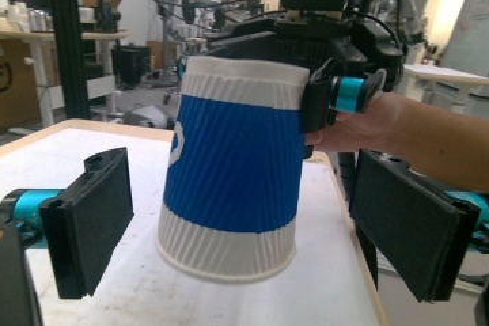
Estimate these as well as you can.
true length of the blue-printed paper cup: 9.2 cm
